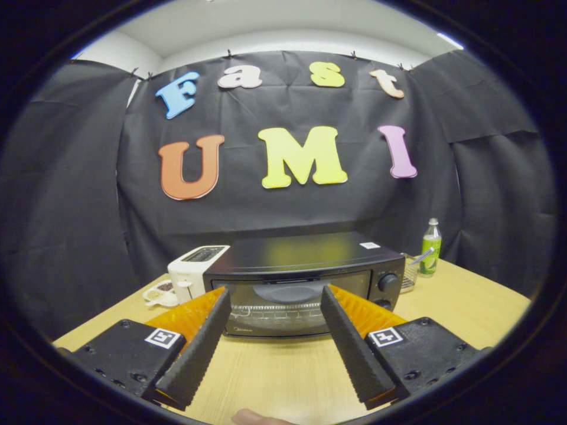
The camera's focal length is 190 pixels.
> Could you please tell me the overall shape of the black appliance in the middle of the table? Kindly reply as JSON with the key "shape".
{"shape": "rectangular box"}
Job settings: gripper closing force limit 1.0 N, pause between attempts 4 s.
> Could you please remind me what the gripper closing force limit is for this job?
The gripper closing force limit is 1.0 N.
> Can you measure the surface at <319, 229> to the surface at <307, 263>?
45.4 cm
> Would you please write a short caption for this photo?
A two-jawed gripper faces a black toaster oven on a wooden table, with colourful letters on the dark backdrop behind.
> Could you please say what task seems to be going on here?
The gripper seems to be approaching the front of the black oven, perhaps to work its door or handle something inside.
